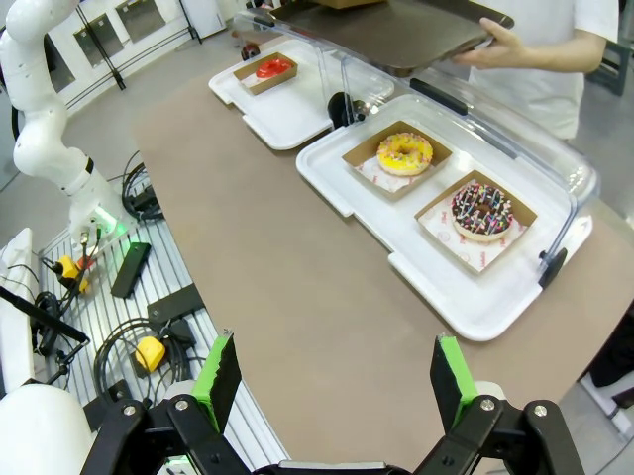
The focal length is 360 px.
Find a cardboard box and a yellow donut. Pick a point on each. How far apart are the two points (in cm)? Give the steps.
Cardboard box: pixel (434, 218), depth ≈ 50.9 cm
Yellow donut: pixel (403, 153), depth ≈ 58.7 cm
Difference in the image plane ≈ 11.8 cm
Depth difference = 58.7 - 50.9 = 7.8 cm
Distance = sqrt(difference in the image plane^2 + depth difference^2) = sqrt(11.8^2 + 7.8^2) = 14.1 cm
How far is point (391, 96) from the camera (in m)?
0.711
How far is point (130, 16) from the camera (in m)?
3.090
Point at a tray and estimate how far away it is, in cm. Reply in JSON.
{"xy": [480, 306], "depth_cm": 43.5}
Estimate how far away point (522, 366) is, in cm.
38.6
